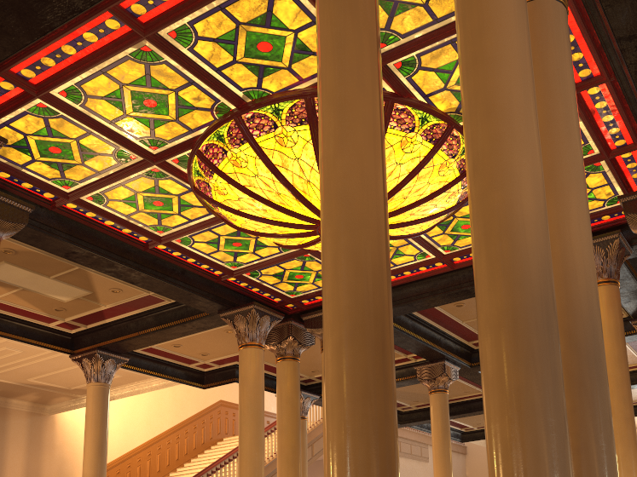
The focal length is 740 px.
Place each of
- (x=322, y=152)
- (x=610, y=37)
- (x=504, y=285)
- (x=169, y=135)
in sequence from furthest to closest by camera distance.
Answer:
1. (x=169, y=135)
2. (x=610, y=37)
3. (x=322, y=152)
4. (x=504, y=285)

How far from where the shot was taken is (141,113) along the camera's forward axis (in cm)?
711

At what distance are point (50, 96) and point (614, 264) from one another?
20.1 feet

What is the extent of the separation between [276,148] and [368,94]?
2.99 metres

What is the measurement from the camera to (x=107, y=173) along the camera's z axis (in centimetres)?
800

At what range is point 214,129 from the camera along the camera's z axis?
7.12m

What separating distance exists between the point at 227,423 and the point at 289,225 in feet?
49.4

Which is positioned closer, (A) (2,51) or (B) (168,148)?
(A) (2,51)

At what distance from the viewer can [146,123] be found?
23.7 feet

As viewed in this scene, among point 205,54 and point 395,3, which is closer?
point 395,3

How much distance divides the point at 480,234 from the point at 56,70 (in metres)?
4.50

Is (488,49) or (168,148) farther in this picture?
(168,148)

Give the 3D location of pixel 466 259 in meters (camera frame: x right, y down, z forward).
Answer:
(1.96, 0.26, 9.95)

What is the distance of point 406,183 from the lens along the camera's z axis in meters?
7.27

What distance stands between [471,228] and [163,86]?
408 cm

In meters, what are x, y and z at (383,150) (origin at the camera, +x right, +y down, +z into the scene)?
(0.33, -0.45, 4.05)

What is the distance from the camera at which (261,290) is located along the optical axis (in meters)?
10.6

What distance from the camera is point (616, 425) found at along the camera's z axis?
7831mm

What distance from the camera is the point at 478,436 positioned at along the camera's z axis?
20848 mm

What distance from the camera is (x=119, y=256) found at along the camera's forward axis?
9.23 meters

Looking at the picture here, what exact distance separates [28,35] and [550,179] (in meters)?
3.81

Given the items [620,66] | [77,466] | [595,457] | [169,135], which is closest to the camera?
[595,457]

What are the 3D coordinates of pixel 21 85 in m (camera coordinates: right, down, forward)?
(-2.38, -1.17, 6.71)
